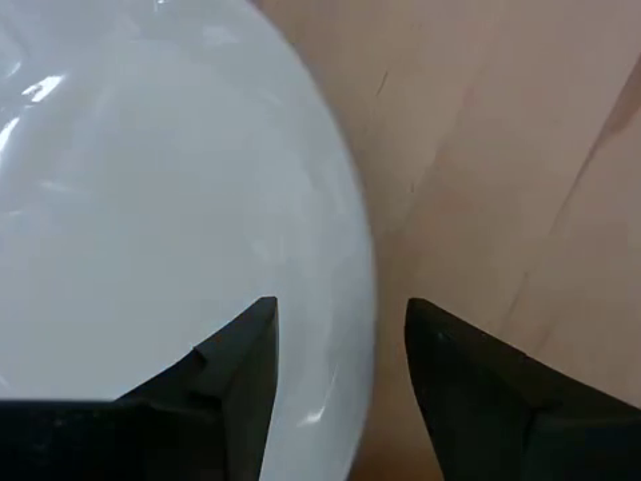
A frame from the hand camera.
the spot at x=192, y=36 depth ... 15.5 cm.
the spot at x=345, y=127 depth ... 16.3 cm.
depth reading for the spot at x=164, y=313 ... 15.9 cm.
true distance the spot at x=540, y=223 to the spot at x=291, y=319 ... 8.8 cm.
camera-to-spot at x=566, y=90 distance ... 14.8 cm.
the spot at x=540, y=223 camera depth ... 14.7 cm.
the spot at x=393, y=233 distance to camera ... 15.6 cm.
